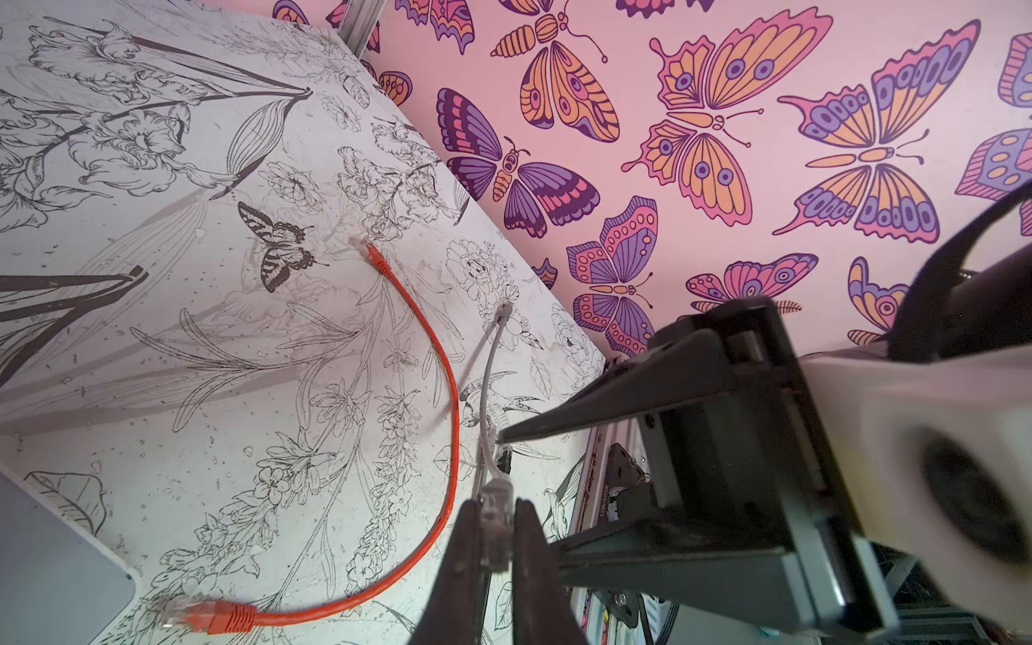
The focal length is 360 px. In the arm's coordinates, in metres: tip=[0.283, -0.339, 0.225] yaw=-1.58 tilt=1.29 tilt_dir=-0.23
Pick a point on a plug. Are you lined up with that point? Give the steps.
Plug: at (495, 525)
Spot straight below the gripper: (270, 613)
Gap right in the picture ~ -0.005 m (measured in the arm's xy plane; from this camera angle, the point appears right of the landing spot)
Gap up in the picture ~ -0.002 m
Picture right, in the arm's axes = (cos(yaw), sin(yaw)) = (cos(-1.58), sin(-1.58)) = (-0.009, -1.000)
Picture up, in the arm's axes = (-sin(yaw), cos(yaw)) = (1.000, -0.009)
Move = gap right * picture right + gap up * picture up = -0.005 * (-0.009, -1.000) + (-0.002) * (1.000, -0.009) = (-0.002, 0.005) m
Target = tip + move = (0.283, -0.339) + (-0.002, 0.005) = (0.281, -0.334) m
Length of the move = sqrt((-0.002)**2 + 0.005**2) = 0.005 m
Lined up (within 0.02 m)? 0.005 < 0.02, so yes
